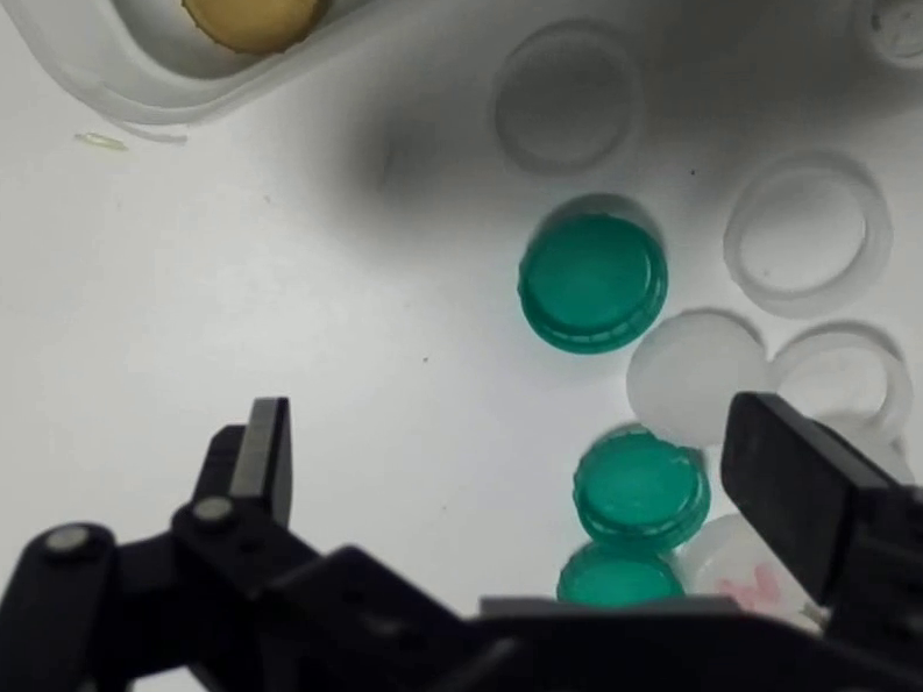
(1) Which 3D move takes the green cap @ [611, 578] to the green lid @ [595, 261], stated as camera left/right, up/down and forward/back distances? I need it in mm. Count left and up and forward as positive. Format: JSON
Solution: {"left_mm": 16, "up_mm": 101, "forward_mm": -36}
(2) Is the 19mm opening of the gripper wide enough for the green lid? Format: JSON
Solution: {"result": false}
